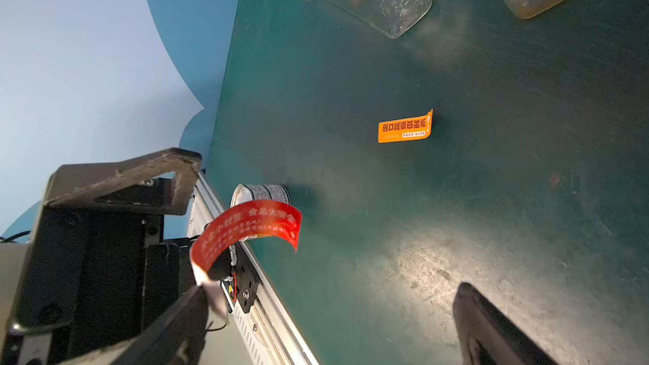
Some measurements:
Prompt: How far in the gripper's pointing direction does the orange label @ x=406, y=127 lie beyond the fingertips? Report lengths in centimetres. Return JSON.
Response: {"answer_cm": 18.9}

Prompt: how far left-right is the curled red label strip @ x=247, y=233 relative to the hand
Report lengths in centimetres. Return JSON. Positive means right.
Response: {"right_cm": -3.6}

Prompt: Along the gripper's pointing direction, how far is the fingertip plane from the curled red label strip @ x=247, y=233? Report lengths in centimetres. Return JSON.
Response: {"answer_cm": 3.2}

Prompt: how far is the orange label @ x=406, y=127 off the gripper centerline, left or right? Report lengths in centimetres. Return JSON. Positive means right.
Response: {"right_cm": 8.0}

